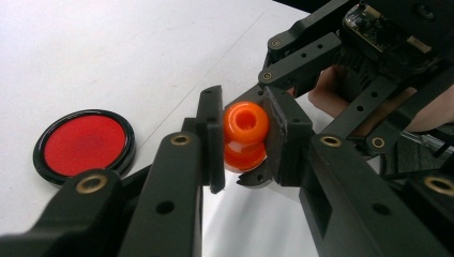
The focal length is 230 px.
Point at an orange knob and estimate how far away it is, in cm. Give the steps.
Pixel: (246, 123)
Opposite edges: (246, 102), (246, 170)
Apparent size = 170 - 102 = 68 px
Physical size: about 3.0 cm
Depth = focal length * physical size / apparent size = 230 * 3.0 / 68 = 10.1 cm
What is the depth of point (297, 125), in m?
0.08
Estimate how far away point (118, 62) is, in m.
0.25
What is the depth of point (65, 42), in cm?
26.1
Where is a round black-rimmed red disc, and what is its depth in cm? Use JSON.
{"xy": [86, 142], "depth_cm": 17.4}
